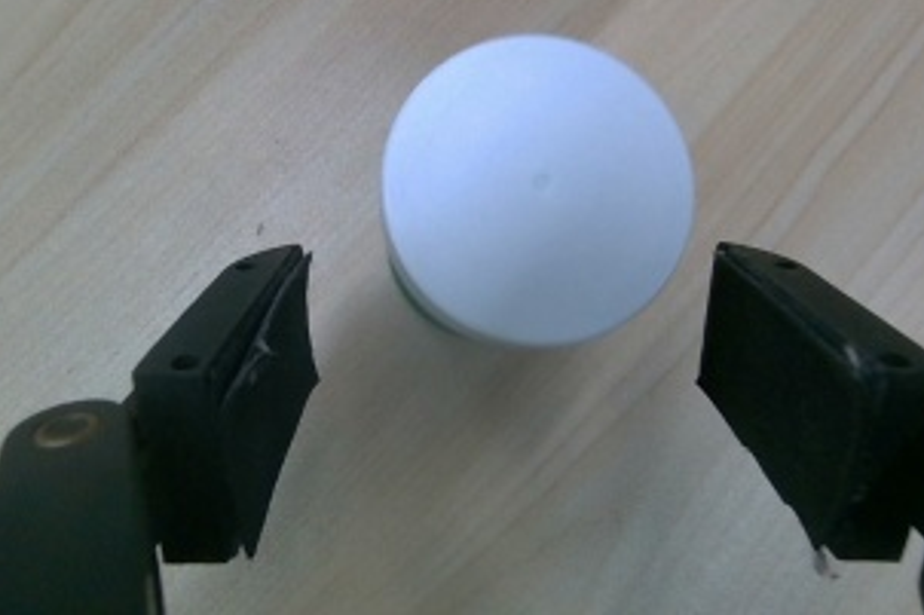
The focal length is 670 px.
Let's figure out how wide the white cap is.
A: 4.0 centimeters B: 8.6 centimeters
A: 4.0 centimeters
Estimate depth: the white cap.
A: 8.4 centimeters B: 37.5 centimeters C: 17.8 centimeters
A: 8.4 centimeters
